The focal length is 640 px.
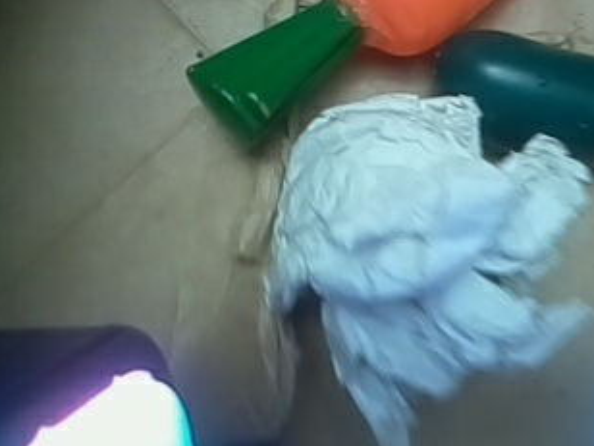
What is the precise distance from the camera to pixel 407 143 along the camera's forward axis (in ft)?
0.302

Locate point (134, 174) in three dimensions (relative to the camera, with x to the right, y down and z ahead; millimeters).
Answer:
(-33, -10, 132)

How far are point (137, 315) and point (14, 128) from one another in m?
0.045

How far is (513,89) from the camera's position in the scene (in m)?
0.115

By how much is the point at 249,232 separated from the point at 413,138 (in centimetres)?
3.9

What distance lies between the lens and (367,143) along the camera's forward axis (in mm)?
94

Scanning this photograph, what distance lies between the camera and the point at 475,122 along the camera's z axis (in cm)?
11.1

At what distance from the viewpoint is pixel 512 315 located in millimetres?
88

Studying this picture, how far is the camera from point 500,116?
0.117 meters

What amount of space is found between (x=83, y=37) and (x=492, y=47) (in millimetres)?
82

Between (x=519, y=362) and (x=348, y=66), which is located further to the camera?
(x=348, y=66)

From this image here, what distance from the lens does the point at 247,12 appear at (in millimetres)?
131

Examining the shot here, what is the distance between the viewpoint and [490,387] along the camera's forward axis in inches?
5.39

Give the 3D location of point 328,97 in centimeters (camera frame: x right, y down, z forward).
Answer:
(0.6, -2.6, 13.0)

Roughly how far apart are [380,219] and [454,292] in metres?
0.016

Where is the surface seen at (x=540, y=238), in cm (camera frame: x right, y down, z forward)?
(3.5, 0.3, 9.0)

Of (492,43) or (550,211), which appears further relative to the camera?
(492,43)

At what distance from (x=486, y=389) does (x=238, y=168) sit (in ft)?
0.231

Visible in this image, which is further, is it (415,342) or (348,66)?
(348,66)

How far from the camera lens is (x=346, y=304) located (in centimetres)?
9.2

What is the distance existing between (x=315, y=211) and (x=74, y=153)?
0.209 ft
